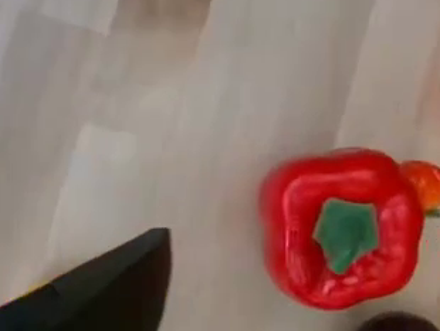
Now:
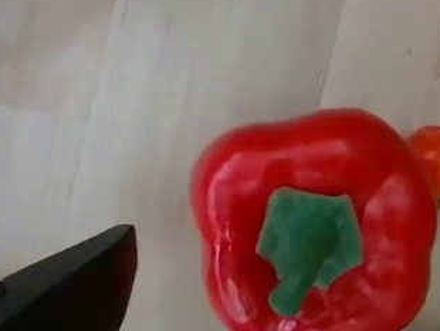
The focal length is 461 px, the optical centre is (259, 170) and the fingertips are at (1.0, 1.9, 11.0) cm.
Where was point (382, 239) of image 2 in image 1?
[391, 233]
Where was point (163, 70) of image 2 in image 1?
[226, 107]
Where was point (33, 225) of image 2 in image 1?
[124, 216]
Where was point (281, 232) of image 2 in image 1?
[329, 225]
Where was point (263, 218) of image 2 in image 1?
[318, 216]
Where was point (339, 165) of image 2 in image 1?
[368, 185]
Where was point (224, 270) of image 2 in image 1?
[292, 249]
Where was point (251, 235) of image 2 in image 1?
[310, 226]
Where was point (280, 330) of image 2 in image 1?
[323, 288]
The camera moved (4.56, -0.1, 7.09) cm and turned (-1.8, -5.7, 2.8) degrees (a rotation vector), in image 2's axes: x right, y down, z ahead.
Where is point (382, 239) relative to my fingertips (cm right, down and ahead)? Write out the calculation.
In image 1: (391, 233)
Lens distortion: small
With the camera's turn undone = (391, 233) rotated by (1.8, 5.7, -2.8) degrees = (444, 212)
Shift in x = 444 − 382 = 62 px
Pixels from centre = 444 − 259 = 185 px
Depth = (focal length × move right − pixels from centre × move ahead) / shift = (461 × 4.56 − 185 × 7.09) / 62 = (2102.16 − 1311.65) / 62 = 790.51 / 62 = 12.8 cm
Right of the camera = (x − centre x) × depth / focal length = (382 − 259) × 12.8 / 461 = 3.4 cm
Down from the camera = (y − centre y) × depth / focal length = (239 − 170) × 12.8 / 461 = 1.9 cm
From the fingertips = (right, down, depth) − fingertips = (3.4, 1.9, 12.8) − (1.0, 1.9, 11.0) = (2.4, 0.0, 1.8) cm
Between the fingers? no
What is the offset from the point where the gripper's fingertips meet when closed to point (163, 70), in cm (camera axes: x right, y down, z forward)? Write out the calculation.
In image 1: (226, 107)
Lens distortion: small
With the camera's turn undone = (226, 107) rotated by (1.8, 5.7, -2.8) degrees = (268, 93)
Shift in x = 268 − 163 = 105 px
Pixels from centre = 268 − 259 = 9 px
Depth = (focal length × move right − pixels from centre × move ahead) / shift = (461 × 4.56 − 9 × 7.09) / 105 = (2102.16 − 63.81) / 105 = 2038.35 / 105 = 19.4 cm
Right of the camera = (x − centre x) × depth / focal length = (163 − 259) × 19.4 / 461 = -4.0 cm
Down from the camera = (y − centre y) × depth / focal length = (70 − 170) × 19.4 / 461 = -4.2 cm
From the fingertips = (right, down, depth) − fingertips = (-4.0, -4.2, 19.4) − (1.0, 1.9, 11.0) = (-5.0, -6.1, 8.4) cm
Between the fingers? no
